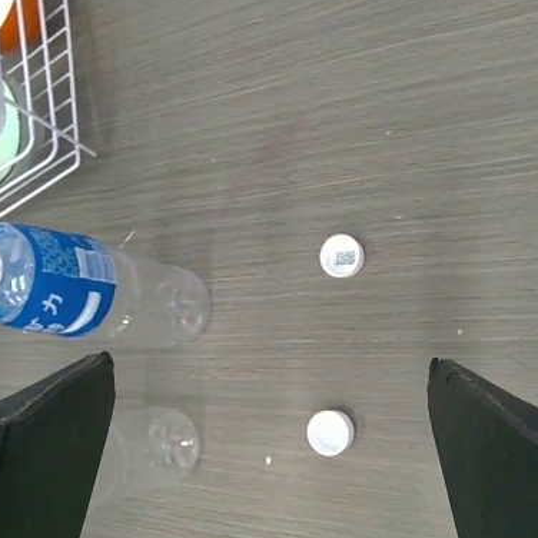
1. how much further forward from the gripper tips to the blue label at (53,294)
Round it.
about 13 centimetres
2. For the next grasp on the blue label at (53,294), shift left or shift right?
left
